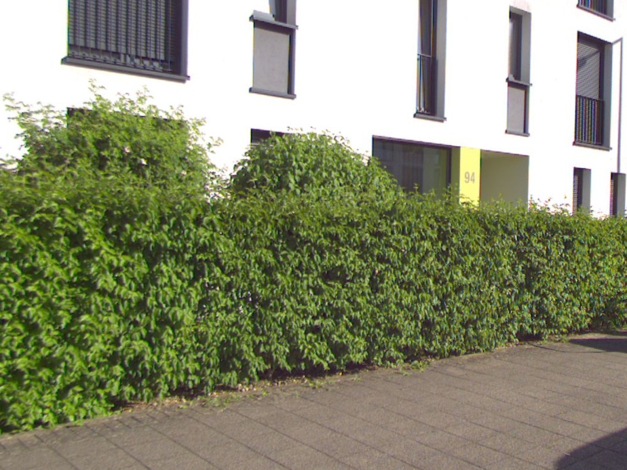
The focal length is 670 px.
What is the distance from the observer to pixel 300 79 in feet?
32.1

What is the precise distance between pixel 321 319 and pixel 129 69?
4345mm

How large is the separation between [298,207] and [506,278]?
108 inches

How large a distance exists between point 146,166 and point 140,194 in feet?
1.10

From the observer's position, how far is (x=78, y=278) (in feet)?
15.0

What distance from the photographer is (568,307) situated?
7716mm

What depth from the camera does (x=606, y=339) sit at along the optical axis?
7.51 metres

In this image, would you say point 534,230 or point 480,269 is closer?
point 480,269

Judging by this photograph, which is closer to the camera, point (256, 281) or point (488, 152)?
point (256, 281)

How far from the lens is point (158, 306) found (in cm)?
490

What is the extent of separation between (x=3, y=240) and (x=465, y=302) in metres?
4.17

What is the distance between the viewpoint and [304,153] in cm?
683

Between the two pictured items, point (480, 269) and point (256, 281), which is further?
point (480, 269)

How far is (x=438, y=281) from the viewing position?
6.41m

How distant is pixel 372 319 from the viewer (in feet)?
19.8

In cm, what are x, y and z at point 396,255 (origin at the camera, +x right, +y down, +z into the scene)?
(76, 18, 607)

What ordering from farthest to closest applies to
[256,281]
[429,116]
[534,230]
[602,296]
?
[429,116]
[602,296]
[534,230]
[256,281]

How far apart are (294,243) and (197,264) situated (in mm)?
849

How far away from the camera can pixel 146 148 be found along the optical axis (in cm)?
591

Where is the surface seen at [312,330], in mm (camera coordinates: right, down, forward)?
(0, 833, 6142)

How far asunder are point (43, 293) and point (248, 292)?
148cm

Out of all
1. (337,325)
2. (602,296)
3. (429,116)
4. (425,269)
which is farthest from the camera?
(429,116)

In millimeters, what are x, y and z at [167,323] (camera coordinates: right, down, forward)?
(-1019, 600, 4917)
